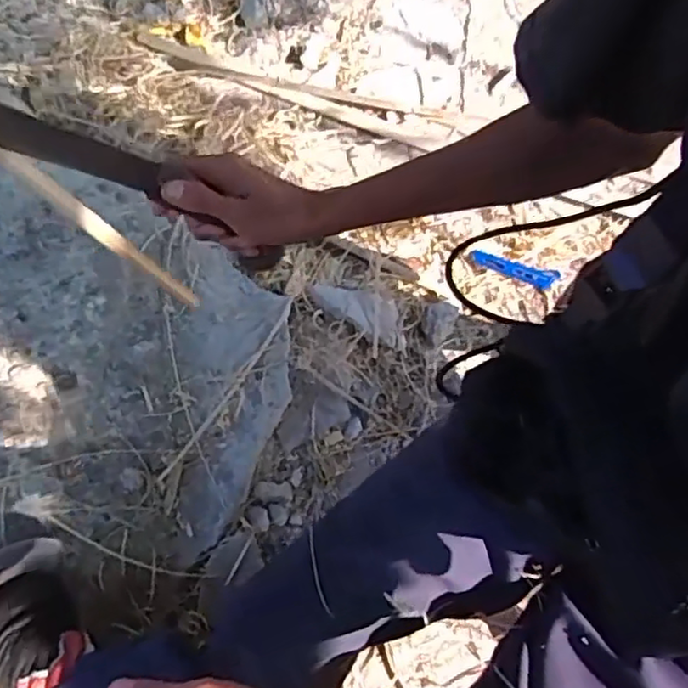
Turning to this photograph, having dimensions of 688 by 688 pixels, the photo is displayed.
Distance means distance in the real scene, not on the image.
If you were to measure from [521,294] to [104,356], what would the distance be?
0.645 meters

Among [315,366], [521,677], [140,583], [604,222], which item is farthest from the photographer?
[604,222]

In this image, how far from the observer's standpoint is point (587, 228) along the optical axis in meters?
1.081

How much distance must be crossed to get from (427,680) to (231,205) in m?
0.658

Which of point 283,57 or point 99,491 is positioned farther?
point 283,57

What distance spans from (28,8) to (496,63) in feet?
3.002

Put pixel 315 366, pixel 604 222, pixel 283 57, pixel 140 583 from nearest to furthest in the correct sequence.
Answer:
pixel 140 583 < pixel 315 366 < pixel 604 222 < pixel 283 57

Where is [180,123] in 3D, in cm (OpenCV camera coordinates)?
(-28.6, -38.6, 113.4)

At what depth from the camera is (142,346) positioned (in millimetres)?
948

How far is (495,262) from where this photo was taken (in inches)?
41.31

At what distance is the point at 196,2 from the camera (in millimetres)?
1346

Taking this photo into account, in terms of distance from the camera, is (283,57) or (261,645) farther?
(283,57)

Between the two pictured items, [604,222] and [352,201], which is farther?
[604,222]

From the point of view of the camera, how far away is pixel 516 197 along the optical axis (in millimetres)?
578

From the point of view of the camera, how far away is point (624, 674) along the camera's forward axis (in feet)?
1.660

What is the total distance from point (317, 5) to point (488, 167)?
0.981 m

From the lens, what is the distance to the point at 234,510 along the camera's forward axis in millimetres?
880

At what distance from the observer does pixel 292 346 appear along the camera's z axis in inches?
37.18

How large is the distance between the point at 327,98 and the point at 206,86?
0.229m

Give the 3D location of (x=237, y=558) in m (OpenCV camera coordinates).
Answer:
(-0.142, 0.286, 0.863)

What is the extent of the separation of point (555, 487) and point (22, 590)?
670mm

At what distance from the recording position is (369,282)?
3.356 feet

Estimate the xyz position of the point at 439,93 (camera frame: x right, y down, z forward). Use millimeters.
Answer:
(182, -478, 1234)
